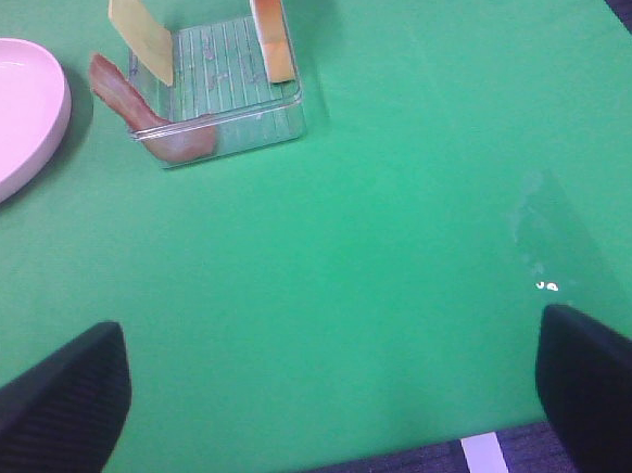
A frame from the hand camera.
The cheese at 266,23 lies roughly 340 mm from the fingertips.
